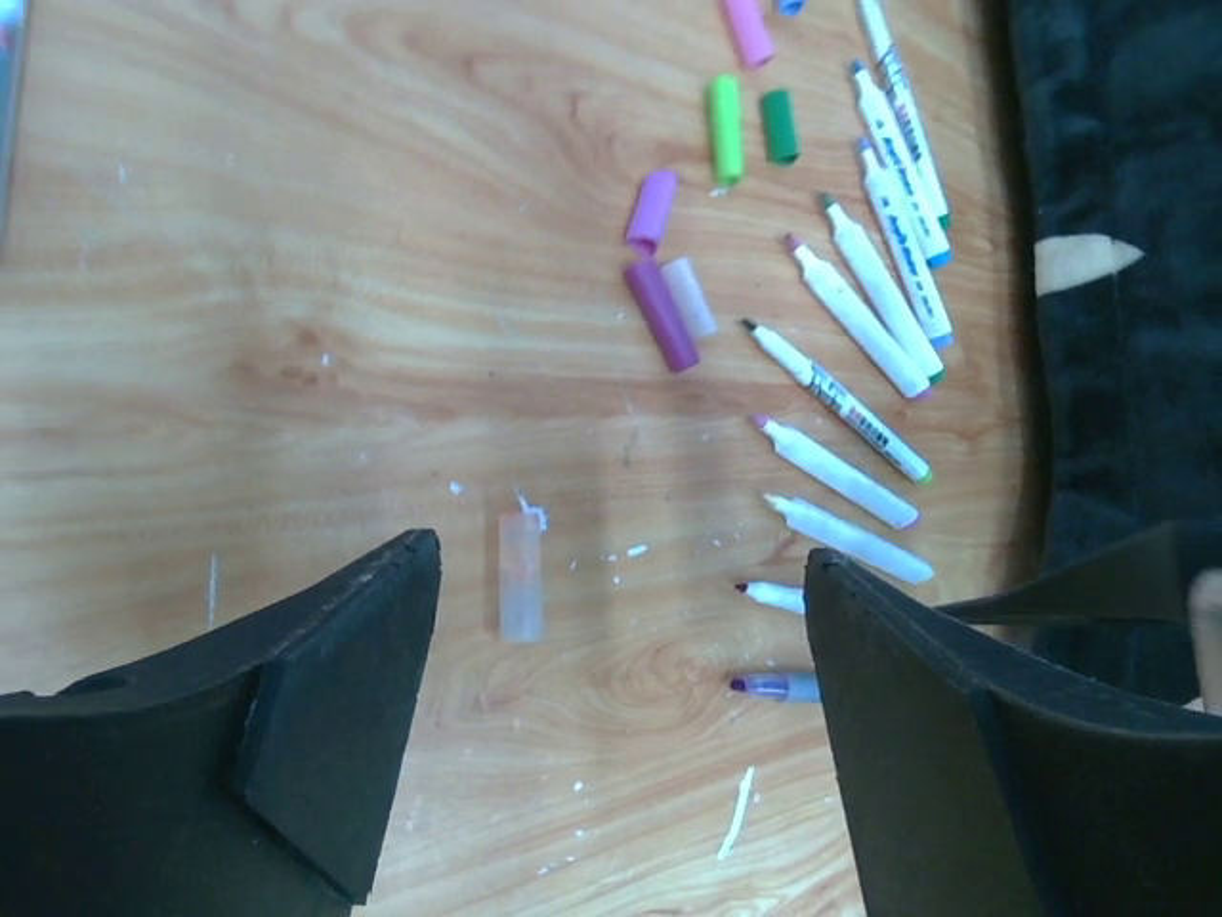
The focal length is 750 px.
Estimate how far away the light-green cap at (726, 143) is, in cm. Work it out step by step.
True span ≈ 4.5 cm
Endpoints: (723, 73), (728, 186)
Apparent span = √((728 - 723)² + (186 - 73)²) = 113 px
Depth = focal length · true span / apparent span = 750 · 4.5 / 113 = 29.9 cm
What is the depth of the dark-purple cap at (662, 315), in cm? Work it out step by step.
True span ≈ 4.2 cm
Endpoints: (636, 261), (688, 367)
Apparent span = √((688 - 636)² + (367 - 261)²) = 118 px
Depth = focal length · true span / apparent span = 750 · 4.2 / 118 = 26.7 cm
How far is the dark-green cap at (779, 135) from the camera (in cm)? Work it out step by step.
True span ≈ 3.3 cm
Endpoints: (774, 91), (784, 165)
Apparent span = √((784 - 774)² + (165 - 91)²) = 75 px
Depth = focal length · true span / apparent span = 750 · 3.3 / 75 = 33.0 cm
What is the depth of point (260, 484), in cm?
19.2
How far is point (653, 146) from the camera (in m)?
0.29
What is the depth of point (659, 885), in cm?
25.1
